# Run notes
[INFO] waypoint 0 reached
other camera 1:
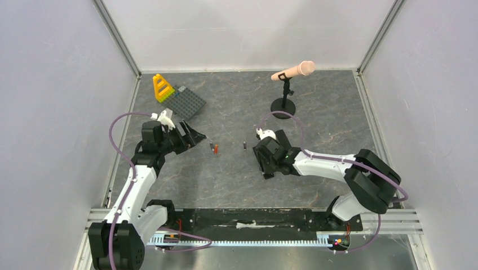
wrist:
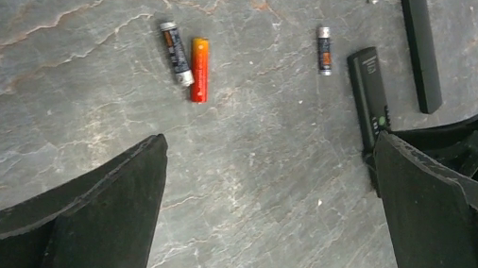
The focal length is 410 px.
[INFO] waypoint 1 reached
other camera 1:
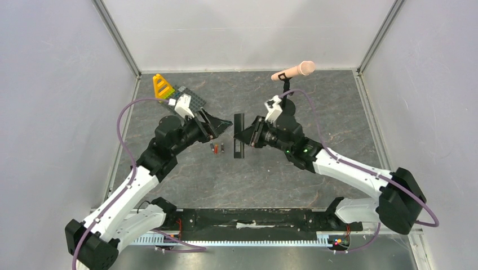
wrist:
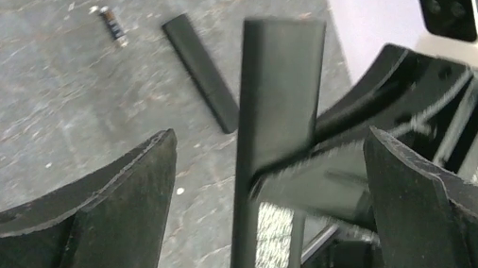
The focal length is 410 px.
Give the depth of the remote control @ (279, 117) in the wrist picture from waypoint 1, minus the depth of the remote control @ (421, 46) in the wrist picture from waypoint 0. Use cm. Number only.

-27.7

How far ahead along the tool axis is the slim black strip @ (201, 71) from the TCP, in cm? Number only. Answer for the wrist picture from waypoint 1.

24.2

